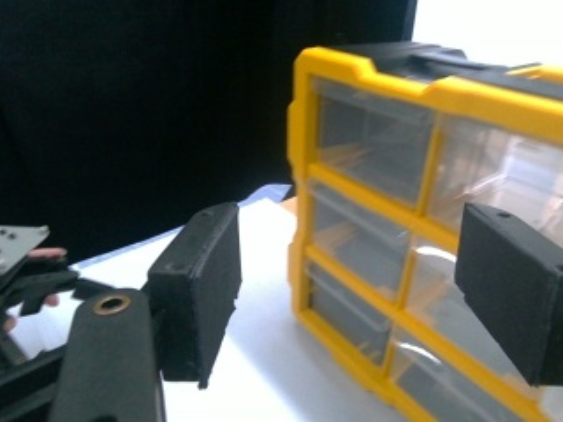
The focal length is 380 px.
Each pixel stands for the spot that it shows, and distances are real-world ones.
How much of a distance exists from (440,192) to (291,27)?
1.258 m

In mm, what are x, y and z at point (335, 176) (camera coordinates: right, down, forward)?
(48, -30, 335)

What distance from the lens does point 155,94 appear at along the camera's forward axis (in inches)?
46.38

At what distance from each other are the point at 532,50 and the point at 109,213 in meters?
1.511

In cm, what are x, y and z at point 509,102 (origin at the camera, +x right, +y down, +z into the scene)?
(12.3, -5.8, 19.5)

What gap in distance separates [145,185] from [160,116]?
9.01 inches

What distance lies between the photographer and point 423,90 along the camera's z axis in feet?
0.759

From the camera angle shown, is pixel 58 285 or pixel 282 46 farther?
pixel 282 46

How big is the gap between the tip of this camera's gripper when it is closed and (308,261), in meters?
0.303

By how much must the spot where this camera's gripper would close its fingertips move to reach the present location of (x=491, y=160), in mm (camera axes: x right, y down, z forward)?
(108, -39, 109)

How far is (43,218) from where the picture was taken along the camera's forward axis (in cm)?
114.7

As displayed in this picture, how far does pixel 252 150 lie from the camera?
148.0 cm

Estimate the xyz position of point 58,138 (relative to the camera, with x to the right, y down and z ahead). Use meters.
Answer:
(-0.598, -0.198, 1.081)

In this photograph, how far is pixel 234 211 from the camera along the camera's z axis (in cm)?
9.7

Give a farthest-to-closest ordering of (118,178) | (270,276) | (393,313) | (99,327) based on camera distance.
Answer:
(118,178) > (270,276) > (393,313) > (99,327)

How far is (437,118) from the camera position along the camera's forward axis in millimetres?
230

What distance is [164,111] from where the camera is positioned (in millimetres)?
1216

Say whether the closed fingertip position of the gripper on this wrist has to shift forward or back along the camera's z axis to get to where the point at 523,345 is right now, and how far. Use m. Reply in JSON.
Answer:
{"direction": "back", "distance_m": 0.037}

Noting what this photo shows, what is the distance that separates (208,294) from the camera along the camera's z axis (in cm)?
7.8

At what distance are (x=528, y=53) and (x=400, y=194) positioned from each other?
52.91 inches

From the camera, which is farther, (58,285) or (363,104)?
(58,285)

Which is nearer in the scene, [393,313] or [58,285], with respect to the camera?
[393,313]

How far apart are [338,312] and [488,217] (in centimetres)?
33.9

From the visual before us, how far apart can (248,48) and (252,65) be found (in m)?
0.061

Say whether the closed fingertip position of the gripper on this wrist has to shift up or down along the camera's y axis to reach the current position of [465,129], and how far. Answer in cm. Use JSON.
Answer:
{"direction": "up", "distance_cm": 5.8}

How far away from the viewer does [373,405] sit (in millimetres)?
374

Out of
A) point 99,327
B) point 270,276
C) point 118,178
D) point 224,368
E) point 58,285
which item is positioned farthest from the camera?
point 118,178
